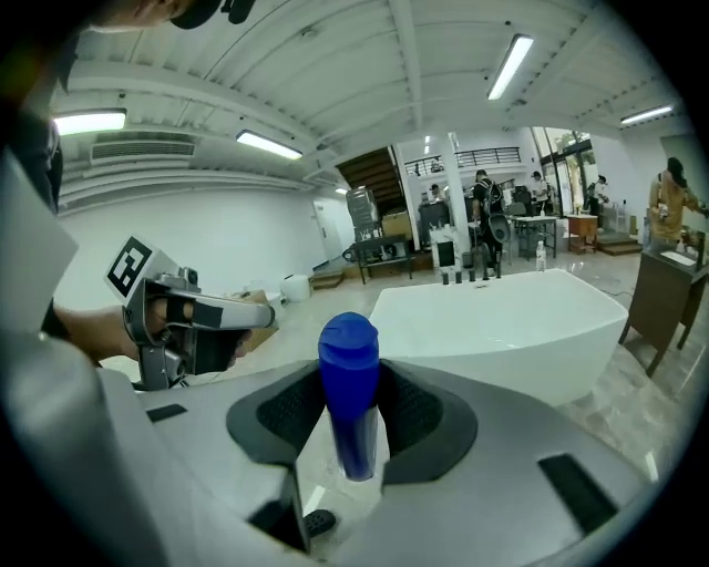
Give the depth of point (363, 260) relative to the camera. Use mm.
3651 mm
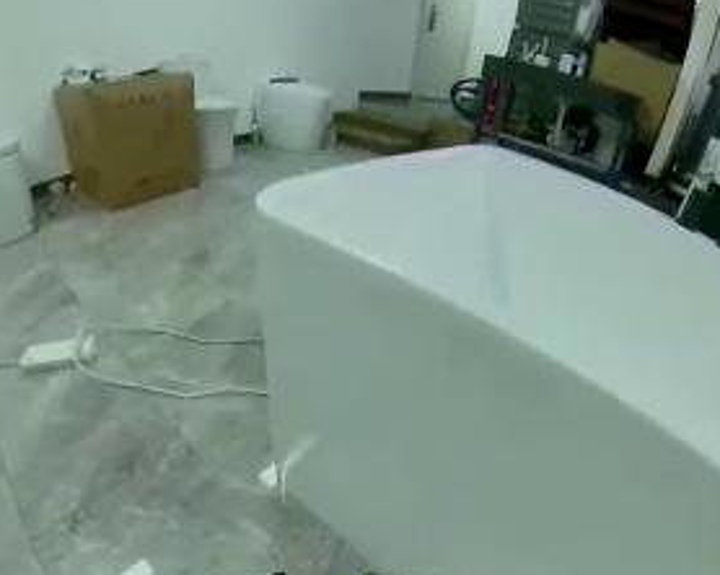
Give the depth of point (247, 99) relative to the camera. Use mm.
3098 mm
